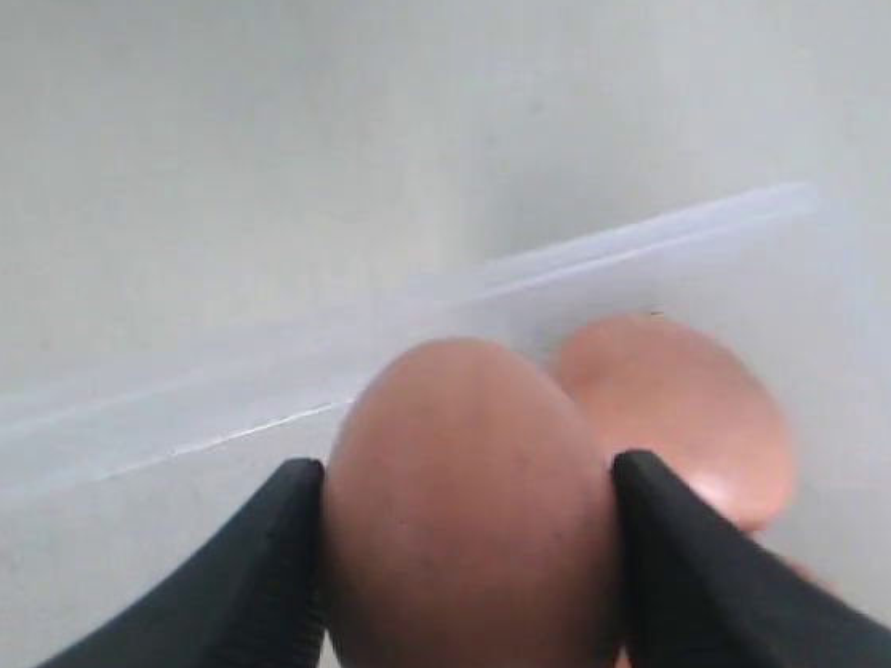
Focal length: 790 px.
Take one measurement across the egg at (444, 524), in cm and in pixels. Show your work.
Real span ≈ 3.7 cm
Edges: (322, 524), (616, 524)
Span in pixels = 616 - 322 = 294 px
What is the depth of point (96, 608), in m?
0.178
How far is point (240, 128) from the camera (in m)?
0.213
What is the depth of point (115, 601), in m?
0.179
